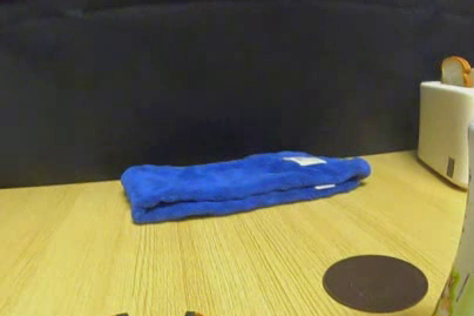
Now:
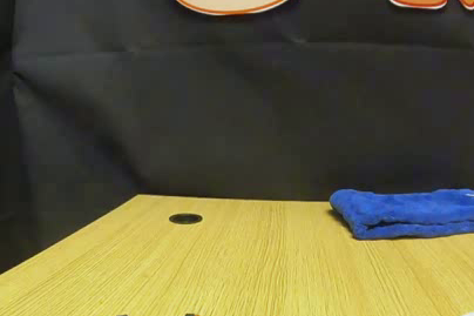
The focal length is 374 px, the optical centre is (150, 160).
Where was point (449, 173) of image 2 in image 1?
[265, 136]
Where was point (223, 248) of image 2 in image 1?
out of view
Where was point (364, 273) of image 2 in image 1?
[122, 269]
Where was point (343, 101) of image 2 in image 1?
[122, 74]
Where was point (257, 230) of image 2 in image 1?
[32, 223]
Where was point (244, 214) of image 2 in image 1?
[33, 204]
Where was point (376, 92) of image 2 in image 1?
[159, 59]
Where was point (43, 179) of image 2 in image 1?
out of view
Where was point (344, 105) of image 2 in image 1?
[124, 77]
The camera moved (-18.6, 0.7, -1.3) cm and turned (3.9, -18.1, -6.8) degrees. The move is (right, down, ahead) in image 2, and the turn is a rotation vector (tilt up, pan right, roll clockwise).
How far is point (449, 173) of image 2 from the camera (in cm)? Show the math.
In image 1: (265, 136)
Lens distortion: too large to triangulate
Estimated depth: about 54.4 cm
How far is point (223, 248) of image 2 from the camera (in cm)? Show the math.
In image 1: out of view, so can't triangulate
Estimated depth: about 50.8 cm
